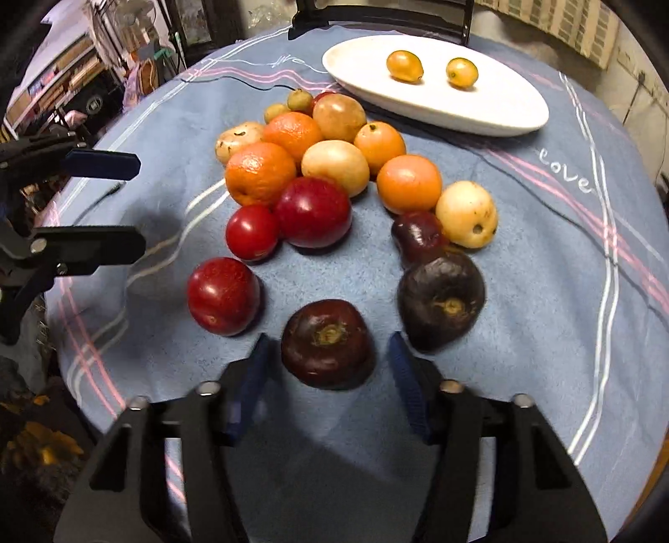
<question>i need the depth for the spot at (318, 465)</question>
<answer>about 0.098 m</answer>
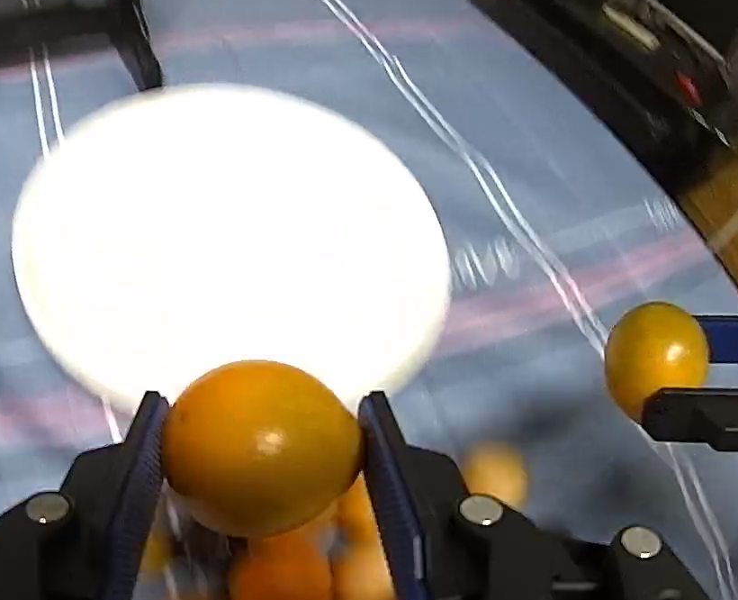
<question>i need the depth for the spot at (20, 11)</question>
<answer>about 0.339 m</answer>
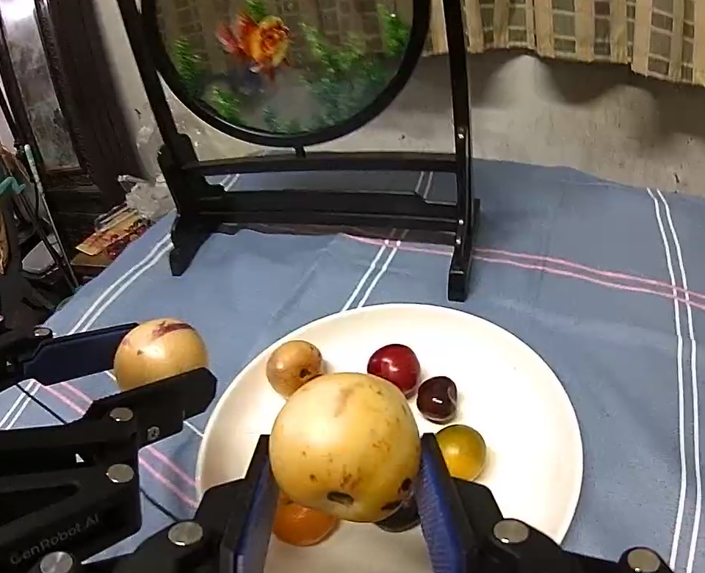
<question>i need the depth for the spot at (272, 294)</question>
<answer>about 0.458 m</answer>
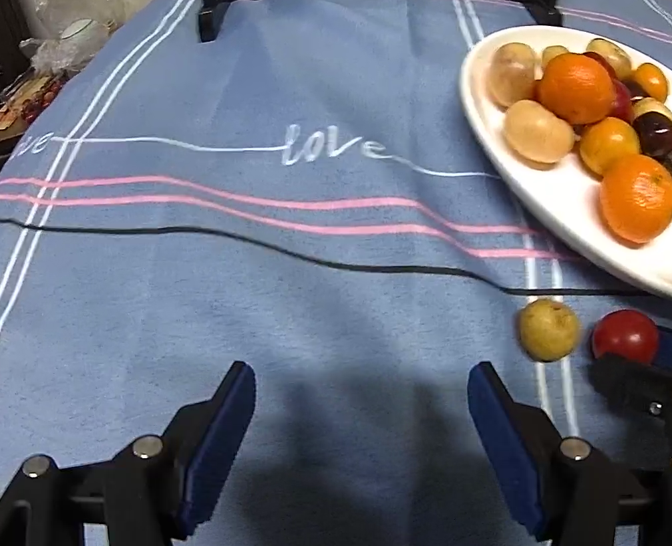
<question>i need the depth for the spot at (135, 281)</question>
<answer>about 0.191 m</answer>
